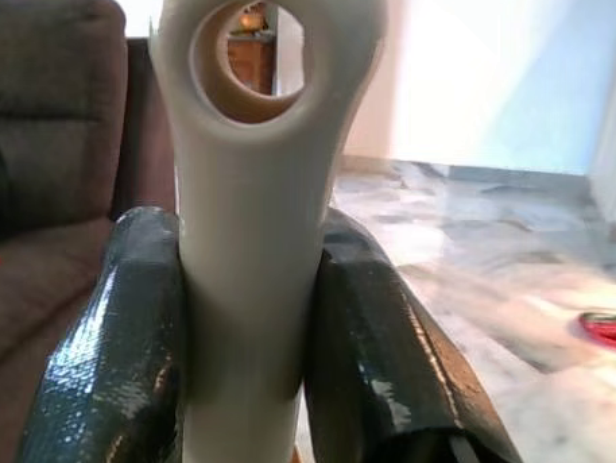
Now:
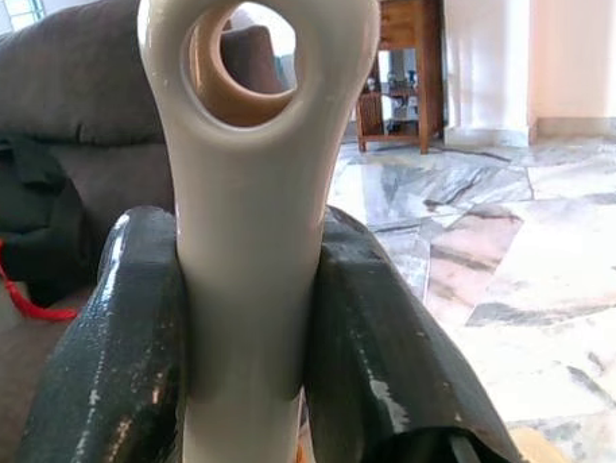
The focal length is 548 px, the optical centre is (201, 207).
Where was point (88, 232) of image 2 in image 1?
[12, 191]
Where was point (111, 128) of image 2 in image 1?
[32, 103]
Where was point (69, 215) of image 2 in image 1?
out of view
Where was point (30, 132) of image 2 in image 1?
out of view
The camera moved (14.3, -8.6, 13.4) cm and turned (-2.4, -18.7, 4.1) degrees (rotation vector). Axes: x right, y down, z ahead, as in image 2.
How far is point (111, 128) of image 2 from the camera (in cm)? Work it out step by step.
In image 1: (32, 103)
Lens distortion: small
Without the rotation = (32, 103) rotated by (2.4, 18.7, -4.1) degrees = (208, 90)
Parallax in x = 208 - 111 = 97 px
Pixels from centre = 208 - 201 = 7 px
Depth = (focal length × move right - pixels from centre × move ahead) / parallax = (548 × 14.3 - 7 × 13.4) / 97 = (7836.4 - 93.8) / 97 = 7742.6 / 97 = 79.8 cm
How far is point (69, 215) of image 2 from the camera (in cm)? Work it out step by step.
In image 1: out of view, so can't triangulate
Estimated depth ≈ 75.1 cm
